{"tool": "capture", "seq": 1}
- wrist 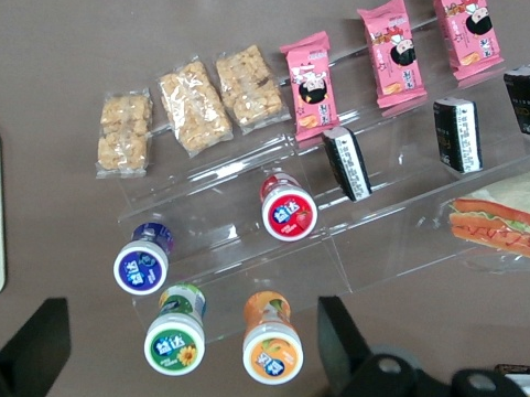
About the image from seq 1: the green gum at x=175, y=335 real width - 2.0 inches
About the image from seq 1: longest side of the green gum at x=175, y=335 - 3.6 inches
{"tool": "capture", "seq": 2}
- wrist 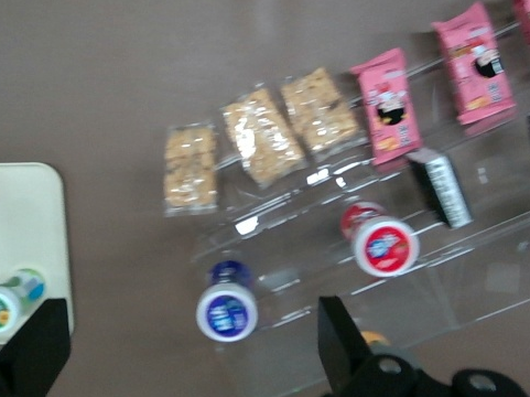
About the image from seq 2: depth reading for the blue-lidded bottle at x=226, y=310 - 16.1 inches
